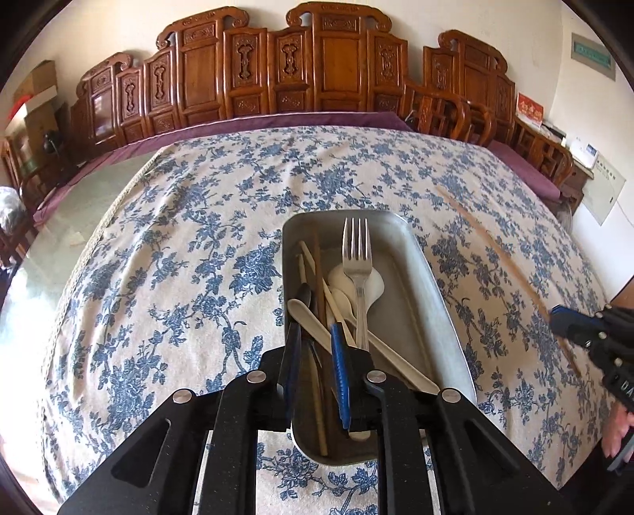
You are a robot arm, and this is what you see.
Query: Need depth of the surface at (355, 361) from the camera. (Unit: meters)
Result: About 0.092 m.
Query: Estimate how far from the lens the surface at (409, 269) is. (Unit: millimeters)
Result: 231 mm.
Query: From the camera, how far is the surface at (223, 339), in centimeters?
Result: 20.3 cm or so.
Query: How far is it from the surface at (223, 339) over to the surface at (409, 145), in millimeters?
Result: I'd say 552 mm.
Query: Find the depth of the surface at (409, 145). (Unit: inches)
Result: Close to 19.5 in.
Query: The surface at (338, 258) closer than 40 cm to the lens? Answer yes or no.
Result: yes
